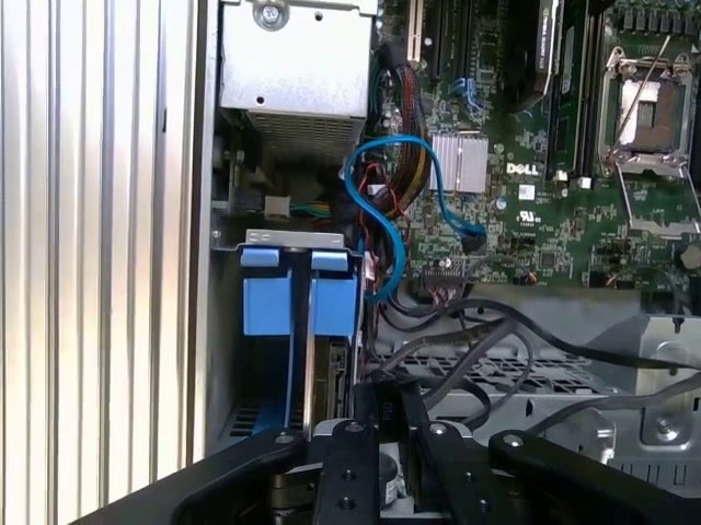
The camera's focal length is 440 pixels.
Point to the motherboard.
(x=527, y=208)
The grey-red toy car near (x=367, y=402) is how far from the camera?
I can't find the grey-red toy car in this picture.
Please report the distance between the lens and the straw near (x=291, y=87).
No straw in view, so I can't say.
